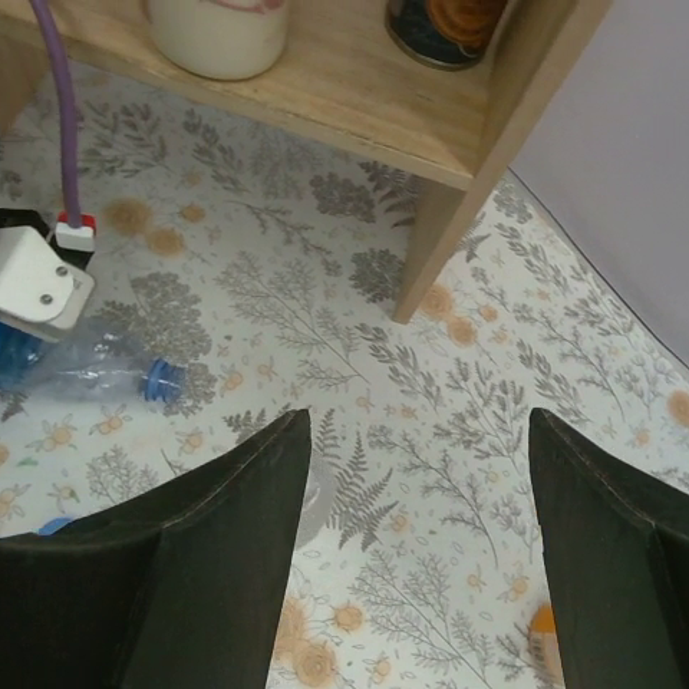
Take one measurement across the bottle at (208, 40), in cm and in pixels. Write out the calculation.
Physical span ≈ 6.9 cm
Edge pixels: (154, 40), (284, 40)
Apparent span = 284 - 154 = 130 px
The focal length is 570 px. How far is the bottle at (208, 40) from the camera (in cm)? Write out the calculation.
Depth = focal length * physical span / apparent span = 570 * 6.9 / 130 = 30.3 cm
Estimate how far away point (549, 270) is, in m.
0.613
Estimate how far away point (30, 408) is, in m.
0.419
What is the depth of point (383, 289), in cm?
54.4
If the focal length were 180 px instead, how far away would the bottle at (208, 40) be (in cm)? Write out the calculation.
Depth = focal length * physical span / apparent span = 180 * 6.9 / 130 = 9.6 cm
